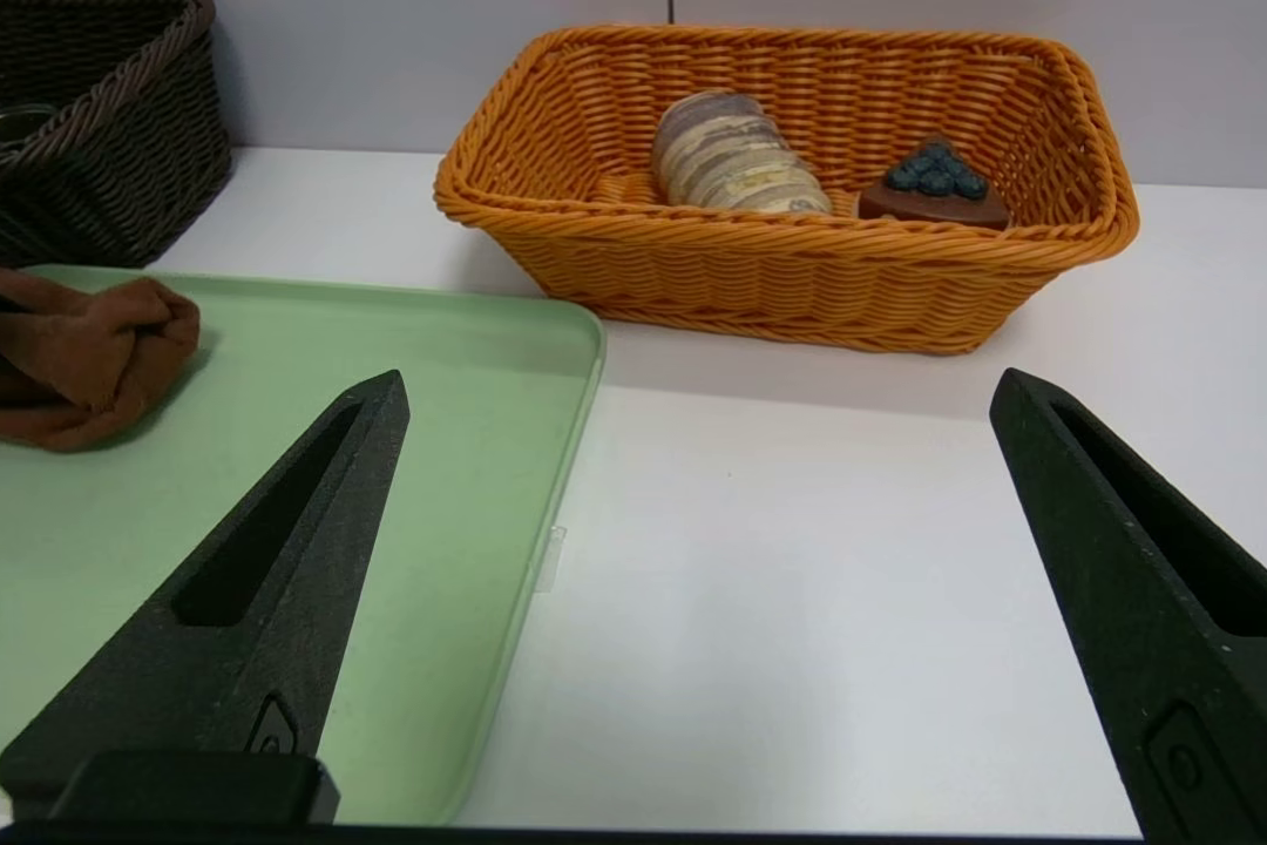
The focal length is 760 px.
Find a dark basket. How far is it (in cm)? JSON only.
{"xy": [143, 177], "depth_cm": 45.6}
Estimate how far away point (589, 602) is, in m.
0.298
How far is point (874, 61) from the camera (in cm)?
42.0
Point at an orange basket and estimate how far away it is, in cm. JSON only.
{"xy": [790, 271], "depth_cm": 33.0}
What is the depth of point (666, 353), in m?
0.389
